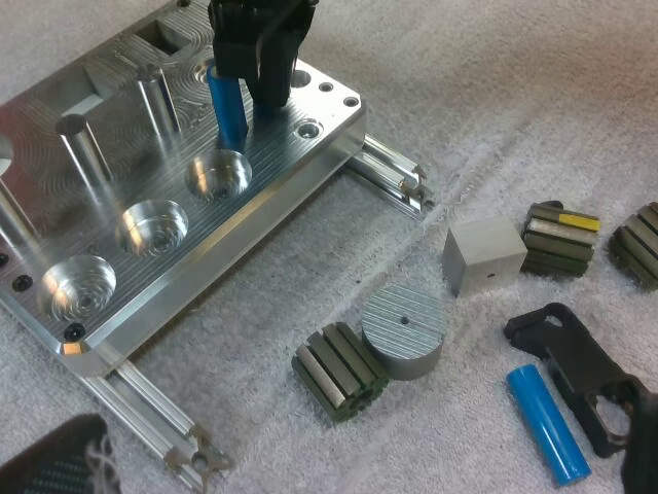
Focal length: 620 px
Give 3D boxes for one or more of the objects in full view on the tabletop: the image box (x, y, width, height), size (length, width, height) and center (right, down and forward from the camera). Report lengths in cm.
1. round metal cylinder: [56, 114, 55, 72], [1.7, 1.5, 9.6], [-13.4, -3.5, 37.7] cm
2. round metal cylinder: [362, 285, 85, 96], [4.7, 4.5, 2.8], [4.1, 5.1, 35.6] cm
3. black plastic part: [504, 304, 145, 154], [8.5, 4.1, 1.7], [14.0, 7.1, 34.9] cm
4. round metal cylinder: [137, 64, 43, 73], [1.5, 1.5, 9.7], [-10.0, -6.9, 39.9] cm
5. metal cube: [442, 217, 85, 79], [4.1, 3.1, 3.6], [9.2, 0.8, 38.0] cm

